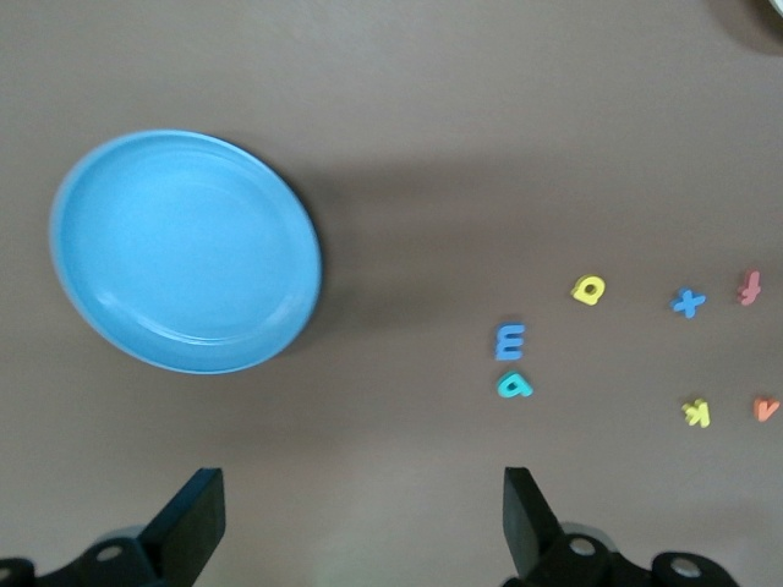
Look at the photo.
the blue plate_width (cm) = 20.0
